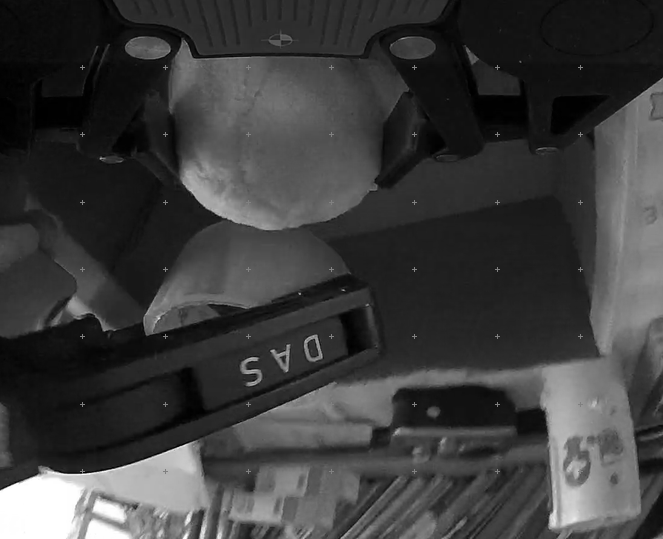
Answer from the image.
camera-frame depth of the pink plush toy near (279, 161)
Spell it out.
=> Twelve centimetres.
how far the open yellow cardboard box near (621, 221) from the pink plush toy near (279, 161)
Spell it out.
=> Eleven centimetres.
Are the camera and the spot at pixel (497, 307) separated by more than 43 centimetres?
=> No.
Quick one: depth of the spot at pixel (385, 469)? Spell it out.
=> Fifty-six centimetres.
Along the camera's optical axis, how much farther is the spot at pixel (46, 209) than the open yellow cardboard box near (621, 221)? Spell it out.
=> Five centimetres.
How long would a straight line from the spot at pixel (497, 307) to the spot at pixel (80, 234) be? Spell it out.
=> Twenty-one centimetres.
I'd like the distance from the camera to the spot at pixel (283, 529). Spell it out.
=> Fifty-nine centimetres.
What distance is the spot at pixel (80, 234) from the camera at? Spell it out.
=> Twenty centimetres.
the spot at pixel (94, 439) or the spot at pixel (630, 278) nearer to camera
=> The spot at pixel (94, 439).
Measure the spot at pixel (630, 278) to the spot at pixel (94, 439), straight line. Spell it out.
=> Thirty-seven centimetres.
